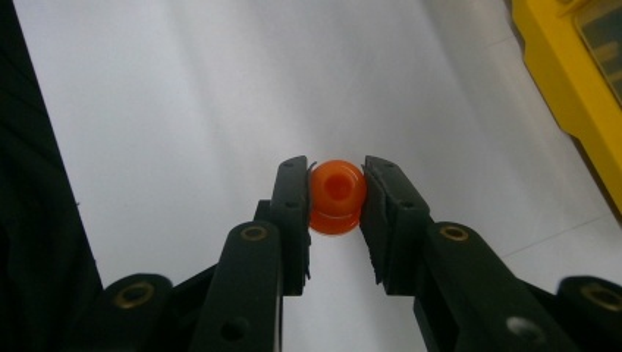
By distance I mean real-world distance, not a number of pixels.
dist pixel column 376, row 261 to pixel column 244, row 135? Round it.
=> Roughly 13 centimetres
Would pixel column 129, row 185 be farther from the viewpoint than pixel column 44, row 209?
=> No
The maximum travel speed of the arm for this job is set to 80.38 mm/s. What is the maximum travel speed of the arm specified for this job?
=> 80.38 mm/s
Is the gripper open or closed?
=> The gripper is closed around an object.
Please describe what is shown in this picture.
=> A black two-fingered gripper holds a small, rounded orange object above a white surface, with dark material on the left and part of a yellow object at the upper right.
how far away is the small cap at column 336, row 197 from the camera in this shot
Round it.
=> Roughly 10 centimetres
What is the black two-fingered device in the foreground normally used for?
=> Grasping and holding objects
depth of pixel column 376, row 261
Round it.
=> Roughly 9 centimetres
